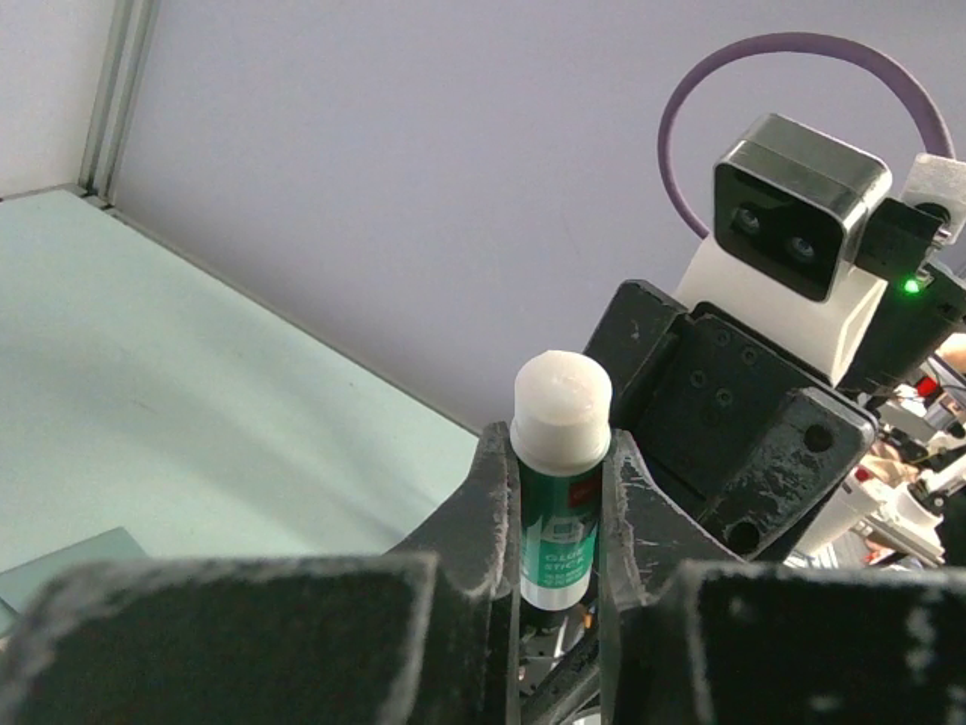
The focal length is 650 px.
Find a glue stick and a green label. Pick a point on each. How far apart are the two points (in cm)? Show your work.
Glue stick: pixel (562, 378), depth ≈ 12.3 cm
Green label: pixel (557, 497), depth ≈ 10.2 cm
Offset across the image ≈ 1.8 cm
Depth offset = 12.3 - 10.2 = 2.1 cm
Distance = √(offset across the image² + depth offset²) = √(1.8² + 2.1²) = 2.8 cm
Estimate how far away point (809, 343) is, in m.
0.199
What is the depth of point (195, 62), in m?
0.829
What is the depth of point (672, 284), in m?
0.856
